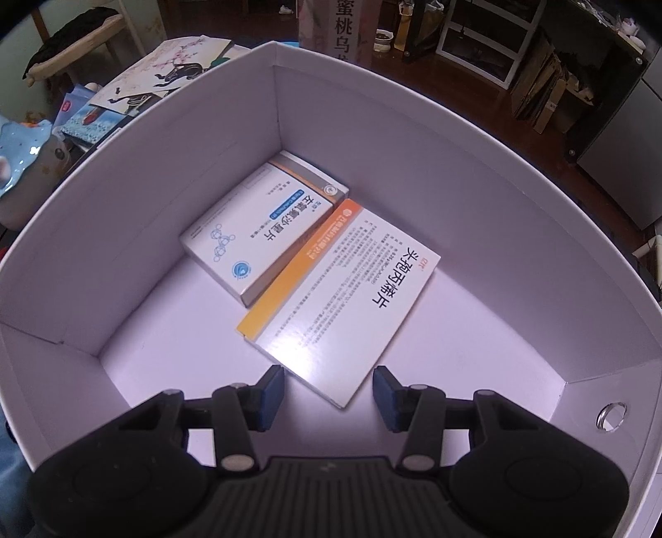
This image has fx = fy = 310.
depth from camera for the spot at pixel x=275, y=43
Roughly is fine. 0.13m from the camera.
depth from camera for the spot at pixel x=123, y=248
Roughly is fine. 0.14m from the camera.
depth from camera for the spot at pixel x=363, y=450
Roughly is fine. 0.16m from the camera.
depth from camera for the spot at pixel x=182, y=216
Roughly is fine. 0.17m from the camera.
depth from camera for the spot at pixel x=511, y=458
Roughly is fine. 0.05m from the camera.
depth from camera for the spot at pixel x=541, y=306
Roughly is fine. 0.15m from the camera.
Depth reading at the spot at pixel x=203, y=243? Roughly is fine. 0.18m from the camera.
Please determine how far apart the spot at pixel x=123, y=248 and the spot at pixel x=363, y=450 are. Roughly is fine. Roughly 0.18m.
